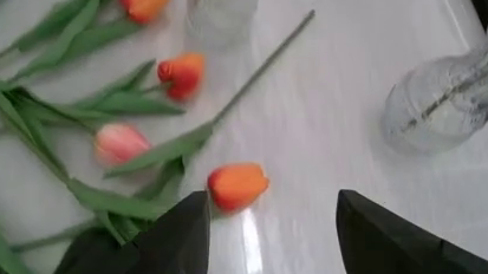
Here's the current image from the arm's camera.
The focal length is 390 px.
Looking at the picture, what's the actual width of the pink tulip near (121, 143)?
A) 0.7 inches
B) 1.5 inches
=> B
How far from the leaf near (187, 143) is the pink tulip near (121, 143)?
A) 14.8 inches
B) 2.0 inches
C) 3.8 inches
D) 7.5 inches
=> B
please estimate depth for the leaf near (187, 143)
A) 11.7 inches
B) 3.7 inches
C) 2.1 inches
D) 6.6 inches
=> A
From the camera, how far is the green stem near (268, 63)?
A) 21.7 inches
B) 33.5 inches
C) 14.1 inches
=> C
